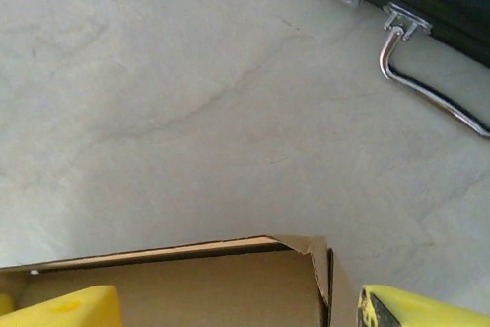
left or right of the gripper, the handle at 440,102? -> right
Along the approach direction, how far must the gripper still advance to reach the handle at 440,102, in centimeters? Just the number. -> 18.3
